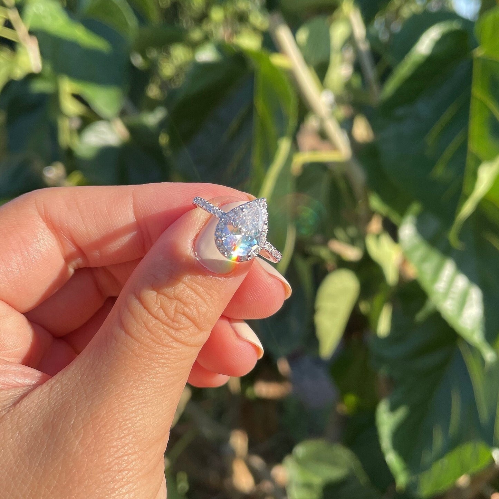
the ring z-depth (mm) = 120
